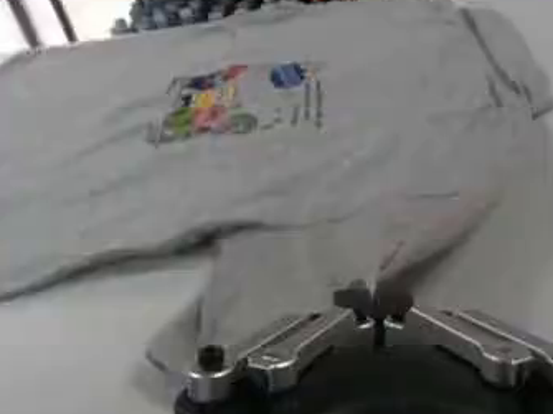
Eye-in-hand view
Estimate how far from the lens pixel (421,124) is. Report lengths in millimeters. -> 395
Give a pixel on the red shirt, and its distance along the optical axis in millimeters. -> no red shirt visible
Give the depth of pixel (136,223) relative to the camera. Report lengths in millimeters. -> 380
